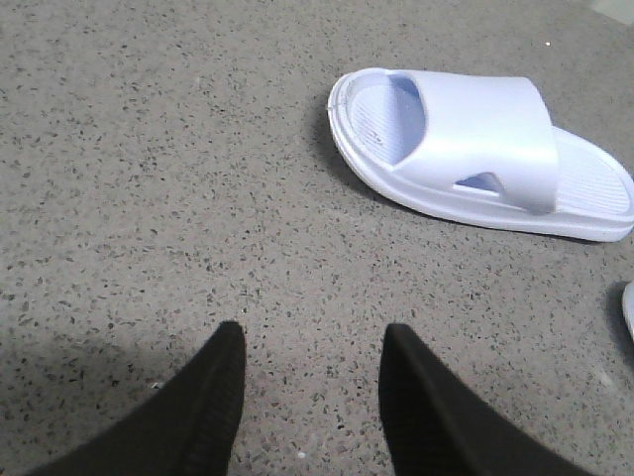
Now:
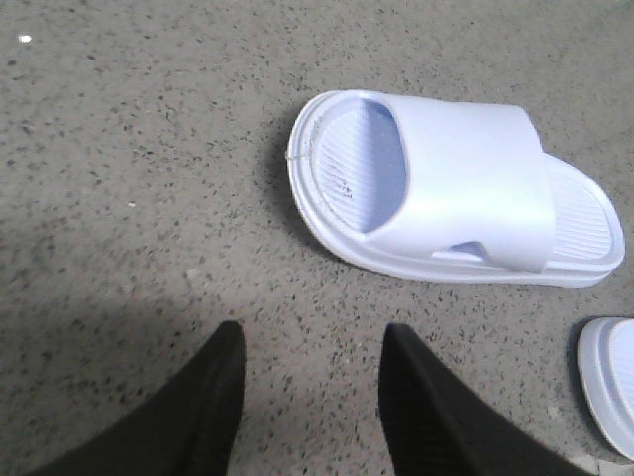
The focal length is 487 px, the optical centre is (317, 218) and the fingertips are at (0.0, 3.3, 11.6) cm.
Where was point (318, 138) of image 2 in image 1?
[352, 96]
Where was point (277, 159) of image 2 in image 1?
[320, 122]
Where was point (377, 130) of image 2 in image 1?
[403, 103]
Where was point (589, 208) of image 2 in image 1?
[606, 176]
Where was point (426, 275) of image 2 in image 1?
[451, 211]
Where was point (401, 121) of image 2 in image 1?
[421, 86]
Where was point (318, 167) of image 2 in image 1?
[353, 117]
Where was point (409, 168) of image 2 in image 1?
[428, 115]
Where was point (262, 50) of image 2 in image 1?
[305, 47]
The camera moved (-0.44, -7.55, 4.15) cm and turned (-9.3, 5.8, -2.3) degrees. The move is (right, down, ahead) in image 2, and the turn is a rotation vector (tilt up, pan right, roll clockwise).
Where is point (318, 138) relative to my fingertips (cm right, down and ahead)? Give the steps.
In image 1: (352, 96)
Lens distortion: small
Corrected for the turn = (352, 96) rotated by (9.3, -5.8, 2.3) degrees = (310, 9)
Parallax in y = 9 - 138 = -129 px
Pixels from centre = 9 - 218 = -209 px
Depth = (focal length * move down - pixels from centre * move ahead) / parallax = (487 * (-7.55) - (-209) * 4.15) / (-129) = (-3676.85 - (-867.35)) / (-129) = -2809.5 / (-129) = 21.8 cm
Right of the camera = (x - centre x) * depth / focal length = (318 - 317) * 21.8 / 487 = 0.0 cm
Down from the camera = (y - centre y) * depth / focal length = (138 - 218) * 21.8 / 487 = -3.6 cm
Offset = (right, down, depth) - fingertips = (0.0, -3.6, 21.8) - (0.0, 3.3, 11.6) = (0.0, -6.9, 10.2) cm
Is that point where the fingertips would close? no
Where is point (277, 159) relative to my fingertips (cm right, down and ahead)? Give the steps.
In image 1: (320, 122)
Lens distortion: small
Corrected for the turn = (320, 122) rotated by (9.3, -5.8, 2.3) degrees = (275, 35)
Parallax in y = 35 - 159 = -124 px
Pixels from centre = 35 - 218 = -183 px
Depth = (focal length * move down - pixels from centre * move ahead) / parallax = (487 * (-7.55) - (-183) * 4.15) / (-124) = (-3676.85 - (-759.45)) / (-124) = -2917.4 / (-124) = 23.5 cm
Right of the camera = (x - centre x) * depth / focal length = (277 - 317) * 23.5 / 487 = -1.9 cm
Down from the camera = (y - centre y) * depth / focal length = (159 - 218) * 23.5 / 487 = -2.8 cm
Offset = (right, down, depth) - fingertips = (-1.9, -2.8, 23.5) - (0.0, 3.3, 11.6) = (-1.9, -6.1, 11.9) cm
Is that point where the fingertips would close? no
